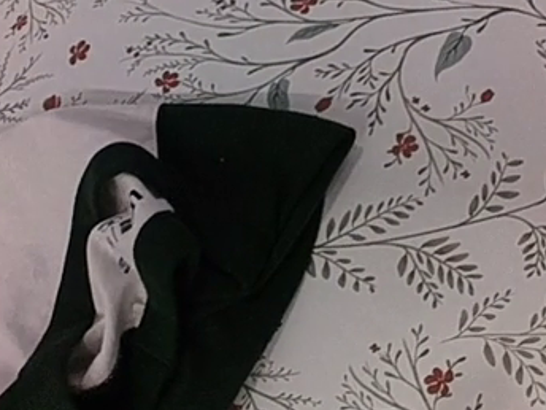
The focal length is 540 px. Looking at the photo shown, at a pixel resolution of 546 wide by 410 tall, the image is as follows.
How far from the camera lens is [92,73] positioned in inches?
12.42

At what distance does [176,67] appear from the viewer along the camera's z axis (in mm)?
302

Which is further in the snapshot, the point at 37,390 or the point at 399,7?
the point at 399,7

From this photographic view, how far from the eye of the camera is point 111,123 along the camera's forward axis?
0.969ft

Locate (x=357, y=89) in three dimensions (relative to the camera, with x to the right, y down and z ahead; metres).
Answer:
(0.043, -0.059, 0.273)

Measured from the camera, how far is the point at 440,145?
254 mm

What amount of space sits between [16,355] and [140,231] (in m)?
0.108

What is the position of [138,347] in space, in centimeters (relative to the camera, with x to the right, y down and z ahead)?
(-6.4, 6.7, 24.5)

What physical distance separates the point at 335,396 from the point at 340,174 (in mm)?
105

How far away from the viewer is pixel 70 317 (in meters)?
0.259

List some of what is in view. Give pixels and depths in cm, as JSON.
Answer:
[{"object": "dark collar", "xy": [223, 251], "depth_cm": 25.6}]

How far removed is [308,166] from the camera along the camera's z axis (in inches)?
10.19

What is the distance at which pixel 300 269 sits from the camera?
253 millimetres

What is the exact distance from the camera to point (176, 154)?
276mm

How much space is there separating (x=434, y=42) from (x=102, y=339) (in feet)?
0.741

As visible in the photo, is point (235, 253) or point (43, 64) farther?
point (43, 64)

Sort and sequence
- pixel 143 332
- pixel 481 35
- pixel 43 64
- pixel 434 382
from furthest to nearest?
pixel 43 64
pixel 481 35
pixel 143 332
pixel 434 382

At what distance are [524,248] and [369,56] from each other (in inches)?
5.04
